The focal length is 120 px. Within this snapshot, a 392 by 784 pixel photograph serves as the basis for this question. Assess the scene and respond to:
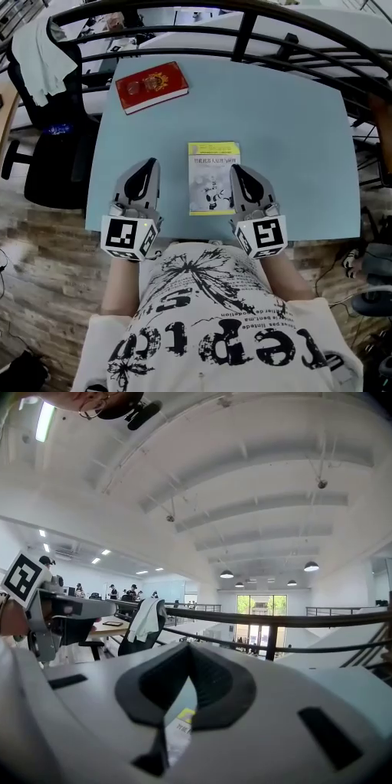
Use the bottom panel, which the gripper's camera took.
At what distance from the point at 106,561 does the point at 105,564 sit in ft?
0.63

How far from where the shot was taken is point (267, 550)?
451.9 centimetres

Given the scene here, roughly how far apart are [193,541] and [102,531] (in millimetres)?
3486

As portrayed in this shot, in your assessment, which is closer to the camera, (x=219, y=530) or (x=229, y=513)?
(x=229, y=513)

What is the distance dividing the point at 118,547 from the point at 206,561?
4424 millimetres

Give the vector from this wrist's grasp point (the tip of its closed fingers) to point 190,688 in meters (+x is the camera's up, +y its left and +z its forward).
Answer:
(-0.340, 0.008, 0.259)

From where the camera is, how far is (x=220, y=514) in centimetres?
316.3

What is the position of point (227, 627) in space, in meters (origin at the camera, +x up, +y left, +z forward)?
(-2.442, -1.919, 6.835)

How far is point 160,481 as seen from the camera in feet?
6.47

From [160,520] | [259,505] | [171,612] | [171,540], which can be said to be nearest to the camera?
[171,612]

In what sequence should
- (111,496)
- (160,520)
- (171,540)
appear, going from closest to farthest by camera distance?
(111,496) → (160,520) → (171,540)

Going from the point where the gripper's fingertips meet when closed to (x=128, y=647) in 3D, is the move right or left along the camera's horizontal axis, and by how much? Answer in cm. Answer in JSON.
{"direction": "left", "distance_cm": 59.0}

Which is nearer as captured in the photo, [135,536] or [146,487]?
[146,487]

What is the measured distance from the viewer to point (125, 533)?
245.6 cm

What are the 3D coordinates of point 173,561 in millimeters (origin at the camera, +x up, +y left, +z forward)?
(959, 795, 3963)

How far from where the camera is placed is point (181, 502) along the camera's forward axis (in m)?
2.75

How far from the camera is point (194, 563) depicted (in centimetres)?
502.7

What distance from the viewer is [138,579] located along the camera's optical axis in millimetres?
5446

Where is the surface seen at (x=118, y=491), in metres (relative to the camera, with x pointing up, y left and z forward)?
(2.331, 1.856, 1.942)

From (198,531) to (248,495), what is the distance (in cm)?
214.8

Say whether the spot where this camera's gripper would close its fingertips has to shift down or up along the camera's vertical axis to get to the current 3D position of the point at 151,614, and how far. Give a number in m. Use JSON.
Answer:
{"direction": "down", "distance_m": 0.172}

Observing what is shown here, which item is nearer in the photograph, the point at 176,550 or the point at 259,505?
the point at 259,505

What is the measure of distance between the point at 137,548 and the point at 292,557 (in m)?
6.23

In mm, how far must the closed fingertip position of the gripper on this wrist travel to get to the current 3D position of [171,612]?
1059

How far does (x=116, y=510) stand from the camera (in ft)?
7.12

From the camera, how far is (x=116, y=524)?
2.22m

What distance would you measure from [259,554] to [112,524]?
5.55 m
